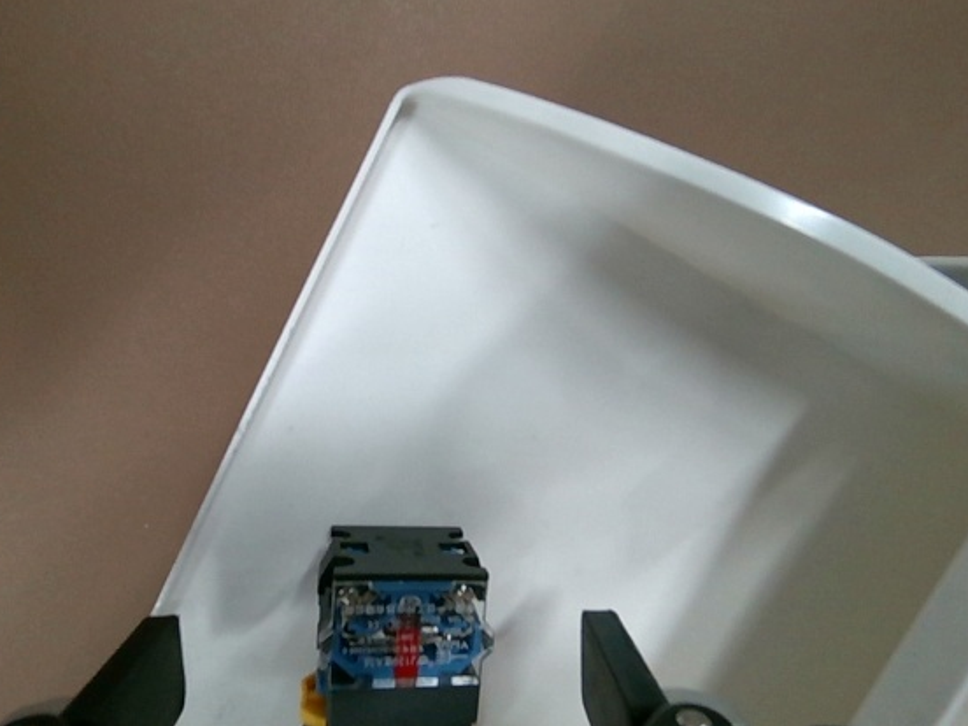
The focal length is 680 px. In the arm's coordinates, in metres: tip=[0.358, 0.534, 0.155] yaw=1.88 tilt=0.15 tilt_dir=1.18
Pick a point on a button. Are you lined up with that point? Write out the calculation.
Button: pixel (400, 640)
Spot straight below the gripper: (382, 625)
Gap right in the picture: about 0.002 m
Gap up in the picture: about 0.011 m, after correcting for the viewing angle (in raw pixels, the point is below the landing spot)
Picture right, in the arm's axes = (cos(yaw), sin(yaw)) = (cos(1.88), sin(1.88)) = (-0.304, 0.953)
Picture up, in the arm's axes = (-sin(yaw), cos(yaw)) = (-0.953, -0.304)
Move = gap right * picture right + gap up * picture up = 0.002 * (-0.304, 0.953) + 0.011 * (-0.953, -0.304) = (-0.011, -0.001) m
Target = tip + move = (0.358, 0.534) + (-0.011, -0.001) = (0.347, 0.533) m
Length of the move = sqrt((-0.011)^2 + (-0.001)^2) = 0.011 m
Lined up (within 0.02 m)? 0.011 < 0.02, so yes
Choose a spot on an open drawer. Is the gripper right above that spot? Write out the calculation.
Open drawer: pixel (598, 393)
Spot straight below the gripper: (382, 625)
Gap right in the picture: about 0.056 m
Gap up in the picture: about 0.053 m
Picture right, in the arm's axes = (cos(yaw), sin(yaw)) = (cos(1.88), sin(1.88)) = (-0.304, 0.953)
Picture up, in the arm's axes = (-sin(yaw), cos(yaw)) = (-0.953, -0.304)
Move = gap right * picture right + gap up * picture up = 0.056 * (-0.304, 0.953) + 0.053 * (-0.953, -0.304) = (-0.068, 0.037) m
Target = tip + move = (0.358, 0.534) + (-0.068, 0.037) = (0.290, 0.571) m
Length of the move = sqrt((-0.068)^2 + 0.037^2) = 0.077 m
Lined up (within 0.02 m)? 0.077 >= 0.02, so no
